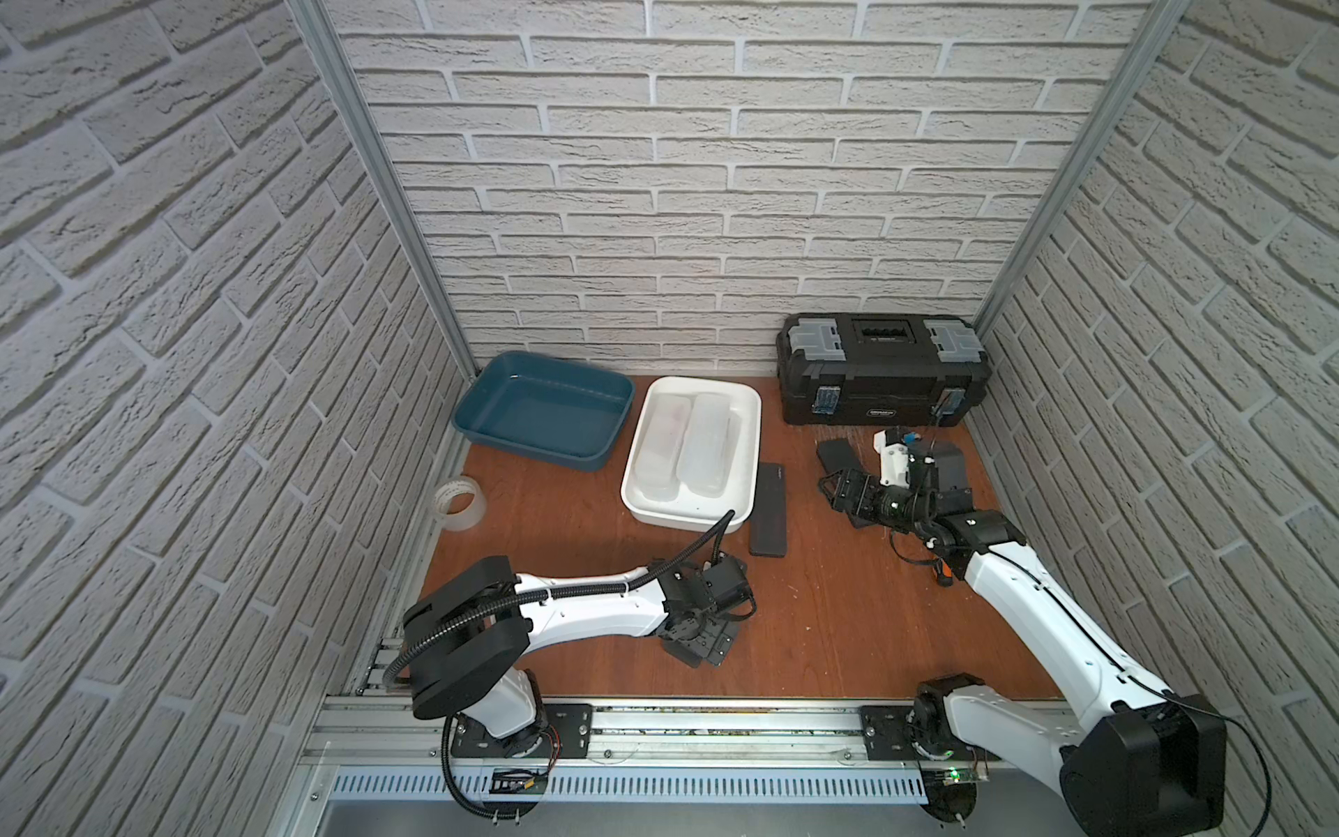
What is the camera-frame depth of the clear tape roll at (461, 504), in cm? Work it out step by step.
Opposite edges: (461, 475), (461, 532)
Actual size ≈ 11.0 cm
Apparent size = 532 - 475 = 57 px
Focal length ≈ 510 px
Depth = focal length × actual size / apparent size = 510 × 11.0 / 57 = 98.4 cm
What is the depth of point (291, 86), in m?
0.70
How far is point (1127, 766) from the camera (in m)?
0.39
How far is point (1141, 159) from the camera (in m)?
0.76
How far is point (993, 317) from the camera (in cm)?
110.1
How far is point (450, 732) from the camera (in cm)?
73.2
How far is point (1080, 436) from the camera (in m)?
0.87
